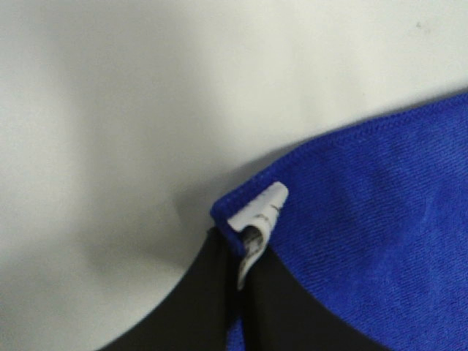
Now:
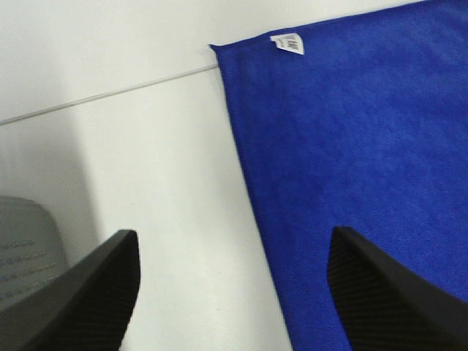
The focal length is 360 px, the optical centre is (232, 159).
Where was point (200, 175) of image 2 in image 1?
out of view
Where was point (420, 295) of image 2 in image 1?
on the gripper
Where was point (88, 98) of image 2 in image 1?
out of view
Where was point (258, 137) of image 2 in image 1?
out of view
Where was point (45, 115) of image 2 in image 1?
out of view
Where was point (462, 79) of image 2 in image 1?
out of view
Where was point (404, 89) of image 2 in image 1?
out of view
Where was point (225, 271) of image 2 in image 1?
out of view
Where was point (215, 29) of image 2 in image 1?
out of view
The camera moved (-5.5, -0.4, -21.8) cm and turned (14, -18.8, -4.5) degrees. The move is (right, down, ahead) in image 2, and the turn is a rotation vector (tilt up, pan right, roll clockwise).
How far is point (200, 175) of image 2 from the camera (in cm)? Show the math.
In image 1: out of view, so can't triangulate
Estimated depth ~ 33.6 cm
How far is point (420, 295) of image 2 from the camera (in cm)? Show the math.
In image 1: it moves with the camera, so can't triangulate
Estimated depth ~ 7.8 cm
